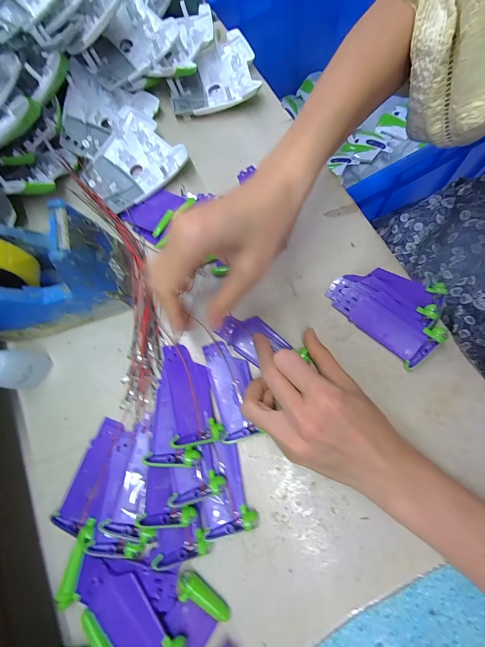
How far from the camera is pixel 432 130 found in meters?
0.24

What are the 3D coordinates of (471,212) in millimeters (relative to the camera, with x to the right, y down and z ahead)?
(272, -132, 324)

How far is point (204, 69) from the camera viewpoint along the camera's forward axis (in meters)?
0.34

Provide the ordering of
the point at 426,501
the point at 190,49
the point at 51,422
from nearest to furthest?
the point at 426,501, the point at 51,422, the point at 190,49

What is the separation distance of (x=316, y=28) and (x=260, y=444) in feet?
2.78

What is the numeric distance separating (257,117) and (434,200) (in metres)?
0.24

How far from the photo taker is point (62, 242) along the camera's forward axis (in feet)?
0.67

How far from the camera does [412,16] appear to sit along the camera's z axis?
0.20 metres

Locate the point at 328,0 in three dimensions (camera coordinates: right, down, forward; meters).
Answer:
(0.176, -0.658, 0.554)

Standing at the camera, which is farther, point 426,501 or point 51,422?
point 51,422

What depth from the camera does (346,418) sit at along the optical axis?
184 millimetres

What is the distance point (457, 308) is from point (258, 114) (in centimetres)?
33.2

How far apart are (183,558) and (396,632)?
0.526 feet

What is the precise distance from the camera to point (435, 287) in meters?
0.25

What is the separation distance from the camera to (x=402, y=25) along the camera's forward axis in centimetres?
20.7

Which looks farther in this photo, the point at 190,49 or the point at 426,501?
the point at 190,49

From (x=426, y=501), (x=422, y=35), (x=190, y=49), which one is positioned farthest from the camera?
(x=190, y=49)

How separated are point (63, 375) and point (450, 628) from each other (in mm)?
370

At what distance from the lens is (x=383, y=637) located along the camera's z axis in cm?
19.3

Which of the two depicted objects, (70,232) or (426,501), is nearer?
(426,501)

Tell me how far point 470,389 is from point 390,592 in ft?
0.55

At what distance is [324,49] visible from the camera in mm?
642

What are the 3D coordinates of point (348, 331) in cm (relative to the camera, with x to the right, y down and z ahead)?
(10.1, 0.8, 25.7)
